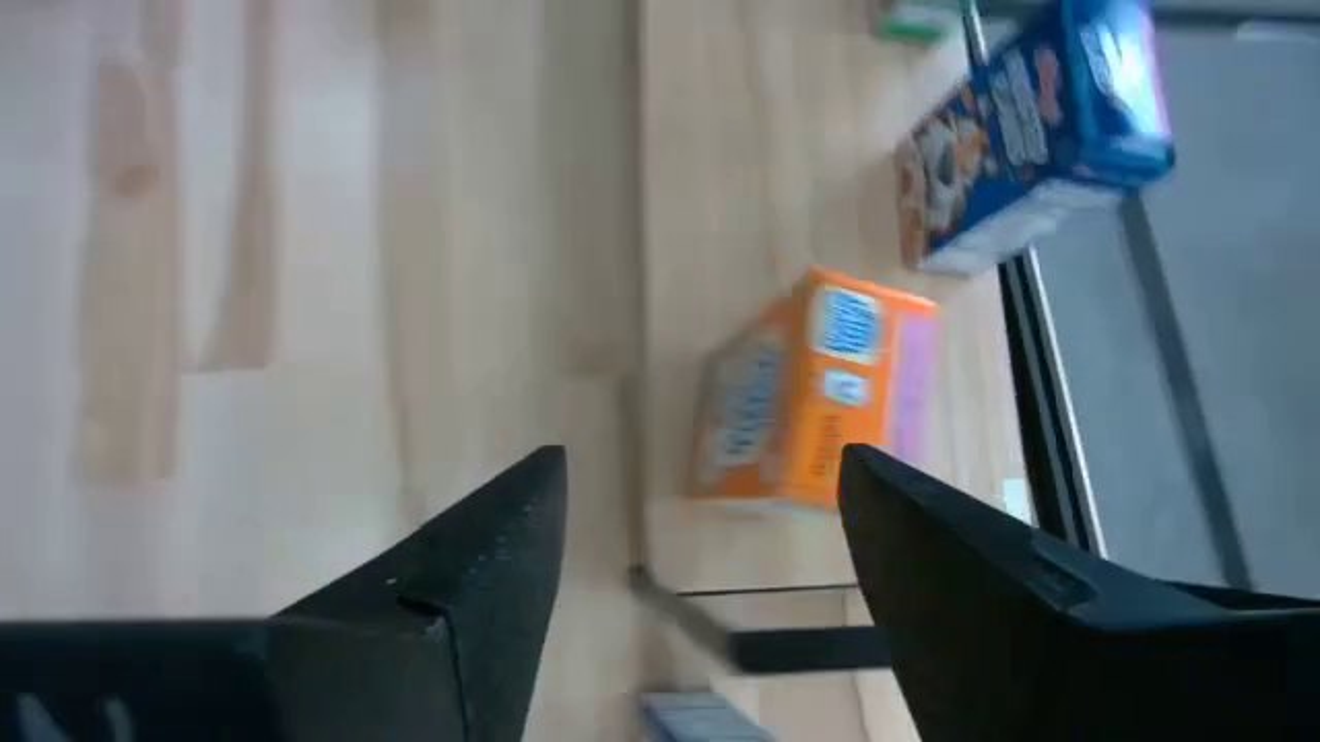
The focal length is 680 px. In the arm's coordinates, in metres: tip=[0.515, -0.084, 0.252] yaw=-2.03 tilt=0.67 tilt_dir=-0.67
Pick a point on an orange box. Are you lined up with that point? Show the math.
Orange box: pixel (817, 380)
Going straight down, the gripper lands at: (597, 539)
Gap right in the image ≈ 0.050 m
Gap up in the image ≈ 0.040 m
Image right, in the arm's axes = (cos(yaw), sin(yaw)) = (cos(-2.03), sin(-2.03)) = (-0.443, -0.896)
Image up, in the arm's axes = (-sin(yaw), cos(yaw)) = (0.896, -0.443)
Move = gap right * image right + gap up * image up = 0.050 * (-0.443, -0.896) + 0.040 * (0.896, -0.443) = (0.014, -0.063) m
Goal = tip + move = (0.515, -0.084) + (0.014, -0.063) = (0.529, -0.147) m
Distance to move = sqrt(0.014^2 + (-0.063)^2) = 0.065 m
Lined up (within 0.02 m)? 0.065 >= 0.02, so no
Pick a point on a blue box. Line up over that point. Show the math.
Blue box: pixel (1046, 141)
Going straight down, the gripper lands at: (597, 539)
Gap right in the image ≈ 0.159 m
Gap up in the image ≈ 0.146 m
Image right, in the arm's axes = (cos(yaw), sin(yaw)) = (cos(-2.03), sin(-2.03)) = (-0.443, -0.896)
Image up, in the arm's axes = (-sin(yaw), cos(yaw)) = (0.896, -0.443)
Move = gap right * image right + gap up * image up = 0.159 * (-0.443, -0.896) + 0.146 * (0.896, -0.443) = (0.060, -0.207) m
Goal = tip + move = (0.515, -0.084) + (0.060, -0.207) = (0.575, -0.291) m
Distance to move = sqrt(0.060^2 + (-0.207)^2) = 0.216 m
Already lined up (within 0.02 m)? 0.216 >= 0.02, so no
